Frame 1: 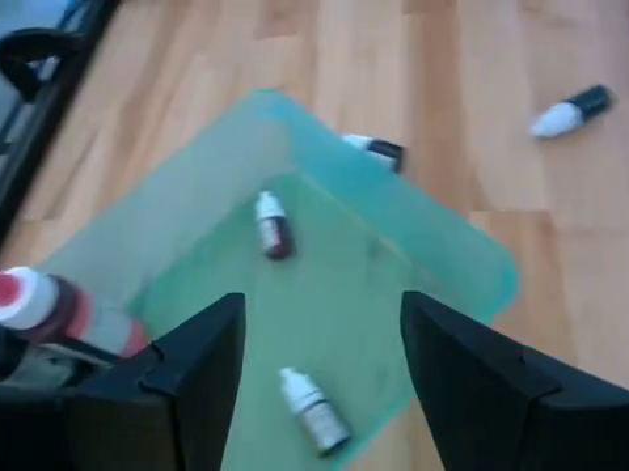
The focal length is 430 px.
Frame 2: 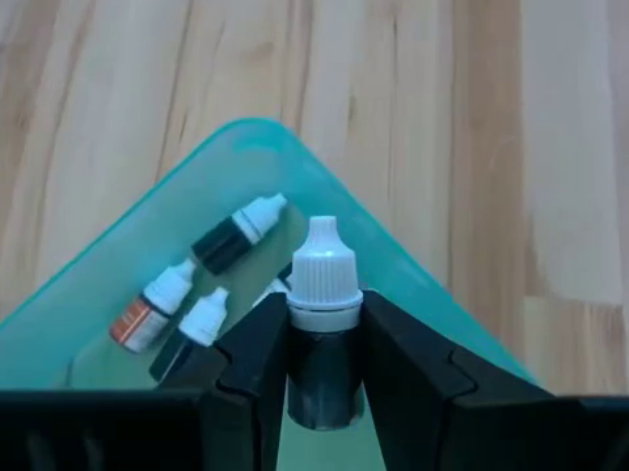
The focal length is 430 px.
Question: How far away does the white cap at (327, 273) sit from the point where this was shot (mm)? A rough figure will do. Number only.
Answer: 89

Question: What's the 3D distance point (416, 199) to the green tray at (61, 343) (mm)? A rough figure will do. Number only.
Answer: 184

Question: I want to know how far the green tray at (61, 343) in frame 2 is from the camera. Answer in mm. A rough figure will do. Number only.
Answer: 192

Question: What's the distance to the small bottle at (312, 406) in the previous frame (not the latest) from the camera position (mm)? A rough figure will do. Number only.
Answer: 224

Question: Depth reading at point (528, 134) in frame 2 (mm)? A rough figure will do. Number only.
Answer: 218

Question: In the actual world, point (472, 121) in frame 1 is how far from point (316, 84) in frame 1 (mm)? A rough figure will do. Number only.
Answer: 125

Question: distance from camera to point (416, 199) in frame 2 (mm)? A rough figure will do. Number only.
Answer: 212

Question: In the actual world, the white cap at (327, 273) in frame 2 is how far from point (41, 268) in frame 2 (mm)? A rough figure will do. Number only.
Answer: 184

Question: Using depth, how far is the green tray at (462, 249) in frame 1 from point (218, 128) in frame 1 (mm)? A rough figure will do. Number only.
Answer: 154

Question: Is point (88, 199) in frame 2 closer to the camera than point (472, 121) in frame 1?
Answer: Yes.

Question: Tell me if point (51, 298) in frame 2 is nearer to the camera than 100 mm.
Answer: No.

